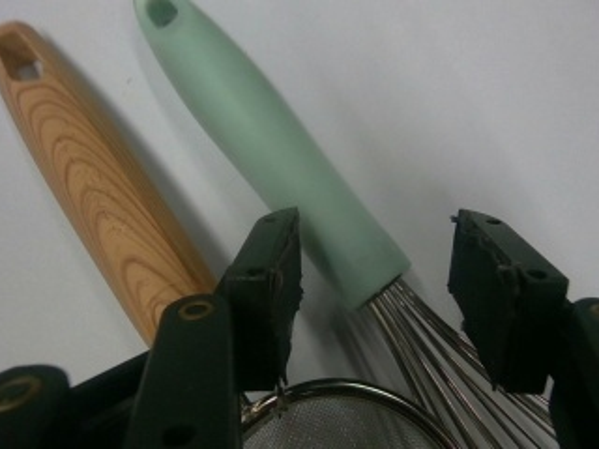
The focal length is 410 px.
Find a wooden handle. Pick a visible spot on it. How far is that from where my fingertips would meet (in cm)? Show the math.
Where the fingertips would meet: pixel (368, 247), depth: about 11.2 cm
Wooden handle: pixel (128, 229), depth: about 10.2 cm
Forward = object depth - fingertip depth = 10.2 - 11.2 = -1.0 cm
Right of the fingertips: about -6.1 cm
Down from the fingertips: about -0.5 cm
Distance = sqrt(forward^2 + right^2 + down^2) = sqrt((-1.0)^2 + (-6.1)^2 + (-0.5)^2) = 6.2 cm
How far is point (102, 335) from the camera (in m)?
0.12
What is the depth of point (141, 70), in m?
0.14
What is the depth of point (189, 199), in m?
0.13
